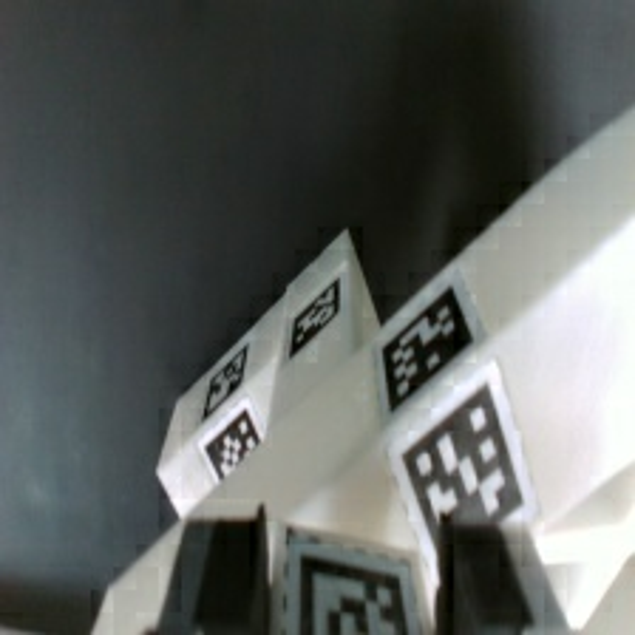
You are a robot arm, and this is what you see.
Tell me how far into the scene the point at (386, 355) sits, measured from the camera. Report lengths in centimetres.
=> 11.4 cm.
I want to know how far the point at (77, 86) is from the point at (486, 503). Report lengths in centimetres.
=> 17.5 cm.
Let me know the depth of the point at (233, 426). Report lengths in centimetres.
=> 17.7 cm.
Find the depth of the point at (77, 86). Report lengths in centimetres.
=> 18.2 cm.
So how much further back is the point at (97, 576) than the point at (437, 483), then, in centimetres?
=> 13.0 cm.
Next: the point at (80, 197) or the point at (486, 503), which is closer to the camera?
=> The point at (486, 503).
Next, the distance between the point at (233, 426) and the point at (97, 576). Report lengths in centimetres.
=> 10.8 cm.
